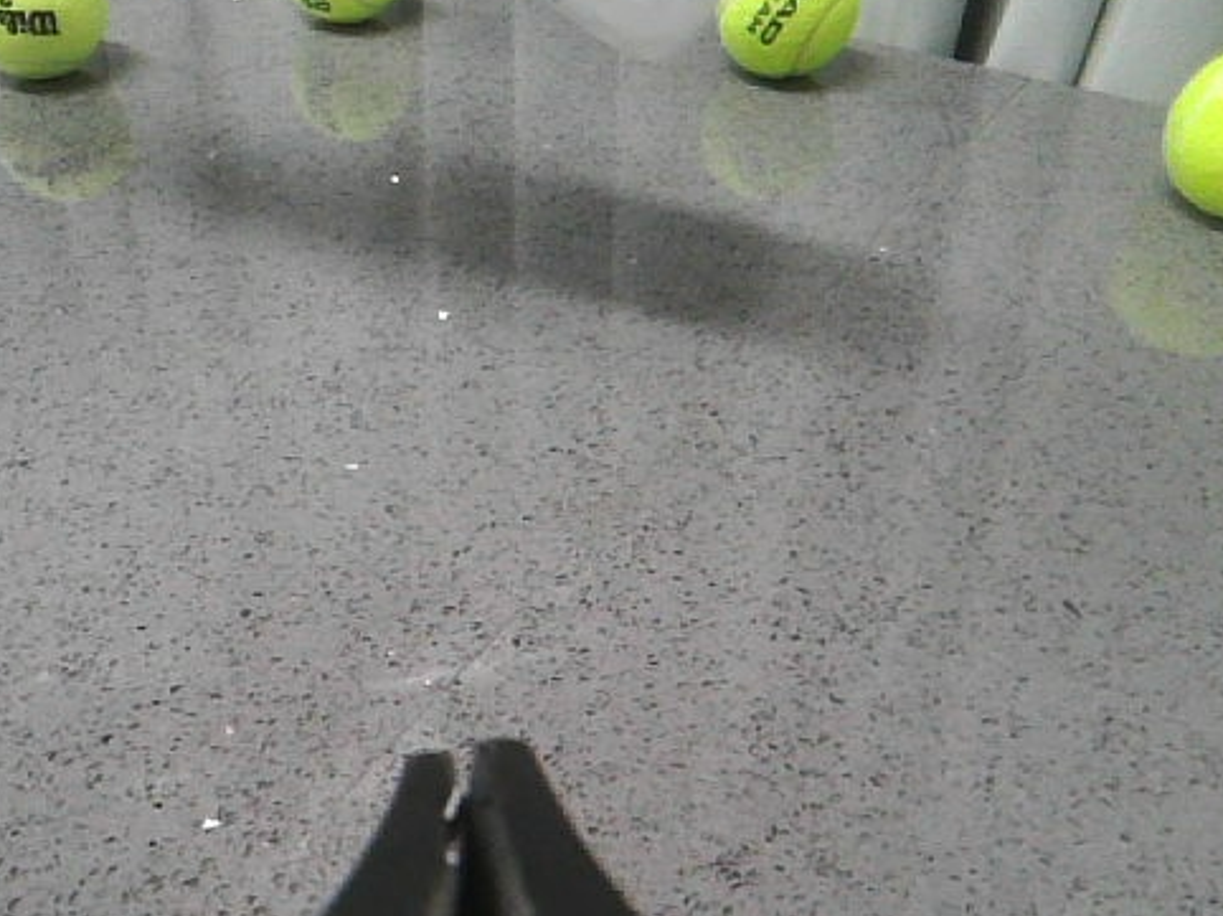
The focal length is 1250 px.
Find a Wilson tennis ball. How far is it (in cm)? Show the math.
Location: (787, 11)
Endpoints: (719, 3), (858, 3)
Size in the image = 858 − 719 = 139 px
Physical size ≈ 6.3 cm
Depth = focal length × physical size ÷ size in the image = 1250 × 6.3 ÷ 139 = 56.7 cm
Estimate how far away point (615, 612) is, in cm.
34.4
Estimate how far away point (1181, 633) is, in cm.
33.8
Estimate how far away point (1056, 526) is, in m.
0.371
